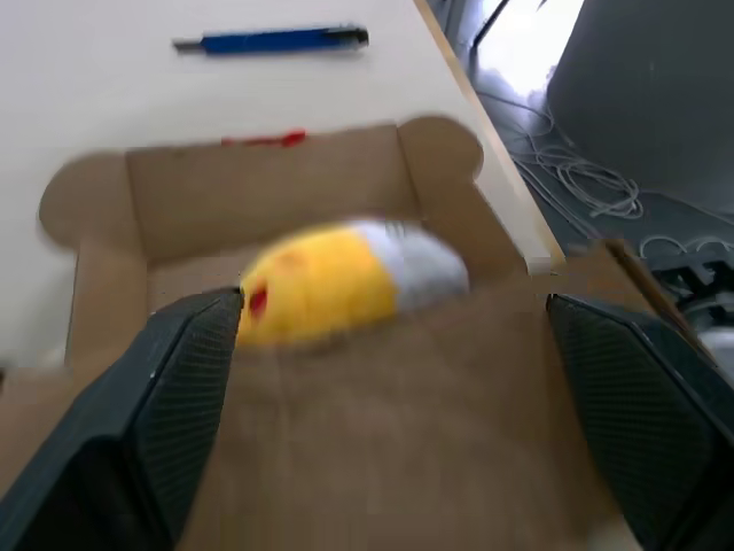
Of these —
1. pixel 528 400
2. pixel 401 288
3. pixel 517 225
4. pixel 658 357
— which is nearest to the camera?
pixel 658 357

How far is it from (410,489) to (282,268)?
0.274ft

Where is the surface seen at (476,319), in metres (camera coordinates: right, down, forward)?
(0.026, 0.011, 0.106)

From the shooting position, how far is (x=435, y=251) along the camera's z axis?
0.175 metres

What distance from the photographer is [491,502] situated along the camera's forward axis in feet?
0.278

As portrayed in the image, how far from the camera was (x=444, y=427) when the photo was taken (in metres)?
0.092

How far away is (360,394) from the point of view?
0.317 feet

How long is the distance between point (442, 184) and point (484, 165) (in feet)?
0.117

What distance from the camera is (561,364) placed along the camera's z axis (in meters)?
0.095

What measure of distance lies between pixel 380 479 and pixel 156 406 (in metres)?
0.046

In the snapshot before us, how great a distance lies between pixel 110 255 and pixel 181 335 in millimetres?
136

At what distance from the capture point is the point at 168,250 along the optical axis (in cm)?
20.2

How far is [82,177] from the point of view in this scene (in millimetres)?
199

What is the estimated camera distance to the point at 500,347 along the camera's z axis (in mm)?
100

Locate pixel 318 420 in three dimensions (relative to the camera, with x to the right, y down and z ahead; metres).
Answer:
(-0.010, 0.030, 0.092)

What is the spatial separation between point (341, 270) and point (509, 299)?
0.188 feet

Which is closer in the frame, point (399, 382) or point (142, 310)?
point (399, 382)

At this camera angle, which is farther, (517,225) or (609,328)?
(517,225)

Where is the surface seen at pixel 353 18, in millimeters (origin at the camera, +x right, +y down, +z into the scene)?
(-10, -194, 338)

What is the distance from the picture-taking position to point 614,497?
0.080 meters

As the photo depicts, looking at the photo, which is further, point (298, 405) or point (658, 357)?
point (298, 405)

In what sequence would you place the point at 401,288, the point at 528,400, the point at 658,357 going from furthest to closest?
the point at 401,288 → the point at 528,400 → the point at 658,357

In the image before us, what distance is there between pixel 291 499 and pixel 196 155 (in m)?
0.173
